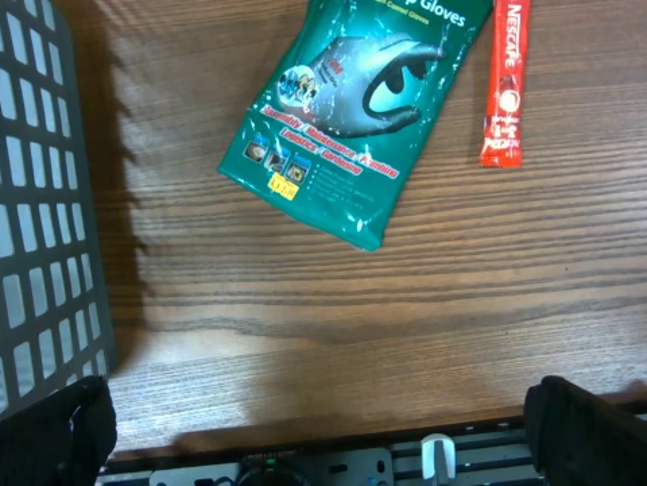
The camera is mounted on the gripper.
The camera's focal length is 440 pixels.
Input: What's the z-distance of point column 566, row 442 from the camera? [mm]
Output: 84 millimeters
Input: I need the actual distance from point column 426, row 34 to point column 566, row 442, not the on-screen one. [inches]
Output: 12.6 inches
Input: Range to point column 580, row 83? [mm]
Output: 348 millimeters
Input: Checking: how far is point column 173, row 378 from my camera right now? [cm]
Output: 37.1 centimeters
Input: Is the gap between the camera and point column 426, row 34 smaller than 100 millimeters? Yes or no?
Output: No
